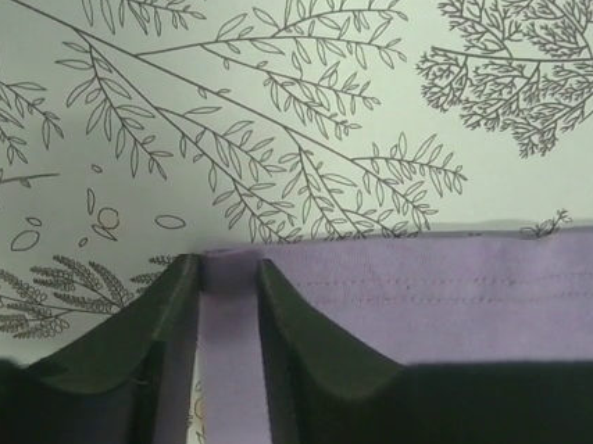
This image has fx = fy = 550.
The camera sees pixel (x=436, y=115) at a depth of 5.9 inches.
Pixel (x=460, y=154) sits 6.1 inches from the camera.
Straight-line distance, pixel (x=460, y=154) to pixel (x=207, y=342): 3.4 inches.
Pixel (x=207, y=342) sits 6.1 inches from the camera.
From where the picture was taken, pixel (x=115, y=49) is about 5.0 inches away.
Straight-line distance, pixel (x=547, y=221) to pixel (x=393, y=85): 2.5 inches.
